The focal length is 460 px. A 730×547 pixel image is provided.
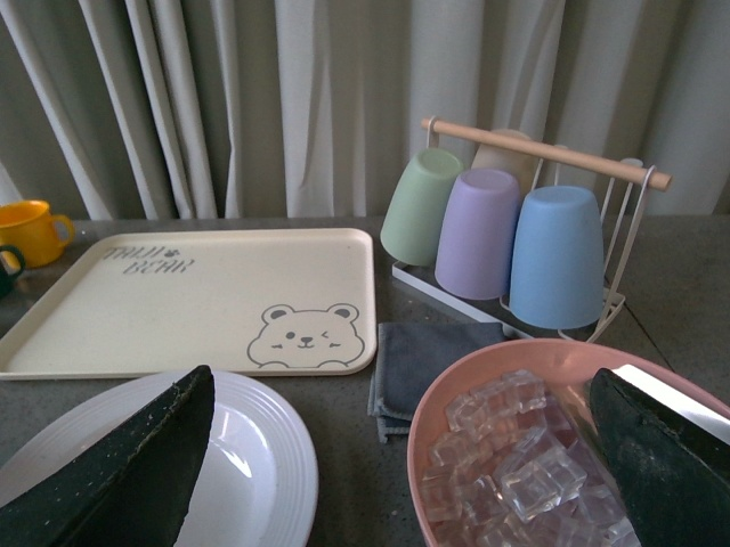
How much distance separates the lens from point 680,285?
0.533 m

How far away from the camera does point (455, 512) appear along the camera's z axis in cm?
25.5

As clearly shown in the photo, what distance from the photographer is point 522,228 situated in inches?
14.77

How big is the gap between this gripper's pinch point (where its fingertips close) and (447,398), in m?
0.208

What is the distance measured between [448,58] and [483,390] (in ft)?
1.356

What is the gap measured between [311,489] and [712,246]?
61.9 centimetres

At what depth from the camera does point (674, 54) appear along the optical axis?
0.591 meters

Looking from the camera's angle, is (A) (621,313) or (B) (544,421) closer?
(B) (544,421)

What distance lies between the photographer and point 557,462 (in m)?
0.271

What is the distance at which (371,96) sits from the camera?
1.964 ft

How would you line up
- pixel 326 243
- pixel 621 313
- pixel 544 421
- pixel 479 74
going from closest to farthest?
pixel 544 421, pixel 621 313, pixel 479 74, pixel 326 243

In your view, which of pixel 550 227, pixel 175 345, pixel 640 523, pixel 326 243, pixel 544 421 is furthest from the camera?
pixel 326 243

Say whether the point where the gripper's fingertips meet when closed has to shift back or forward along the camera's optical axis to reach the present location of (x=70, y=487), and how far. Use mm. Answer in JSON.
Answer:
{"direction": "back", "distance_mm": 37}

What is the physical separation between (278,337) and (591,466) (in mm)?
298

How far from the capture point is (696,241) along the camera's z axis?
2.040ft

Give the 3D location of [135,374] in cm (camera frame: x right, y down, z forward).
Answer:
(-21.3, 8.9, 41.8)

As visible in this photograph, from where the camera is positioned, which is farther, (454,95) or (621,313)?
(454,95)

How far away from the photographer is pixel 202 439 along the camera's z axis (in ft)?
0.303

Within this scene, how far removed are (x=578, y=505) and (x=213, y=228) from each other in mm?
573

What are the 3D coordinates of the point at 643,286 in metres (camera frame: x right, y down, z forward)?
(0.329, 0.009, 0.532)

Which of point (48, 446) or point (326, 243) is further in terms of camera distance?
point (326, 243)

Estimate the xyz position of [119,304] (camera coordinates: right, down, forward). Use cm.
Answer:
(-28.1, 3.0, 51.6)

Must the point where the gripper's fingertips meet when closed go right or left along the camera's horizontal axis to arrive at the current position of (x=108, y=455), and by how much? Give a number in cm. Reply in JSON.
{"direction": "left", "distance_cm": 4.8}

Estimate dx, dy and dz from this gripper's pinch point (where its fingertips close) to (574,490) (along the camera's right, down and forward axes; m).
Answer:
(0.111, 0.098, 0.156)

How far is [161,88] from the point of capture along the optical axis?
0.580 metres

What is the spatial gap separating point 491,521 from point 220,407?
0.215 meters

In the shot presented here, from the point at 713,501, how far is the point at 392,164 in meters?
0.629
